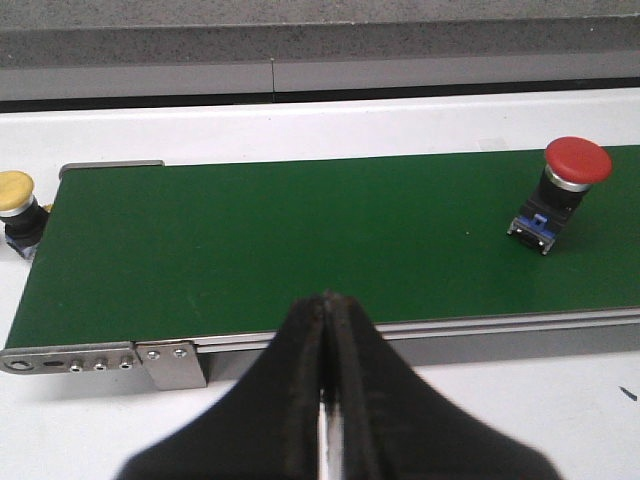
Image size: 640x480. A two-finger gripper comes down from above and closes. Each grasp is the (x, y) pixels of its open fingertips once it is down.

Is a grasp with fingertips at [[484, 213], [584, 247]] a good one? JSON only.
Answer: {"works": false, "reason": "misses"}

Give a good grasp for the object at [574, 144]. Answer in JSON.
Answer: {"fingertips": [[515, 171], [608, 212]]}

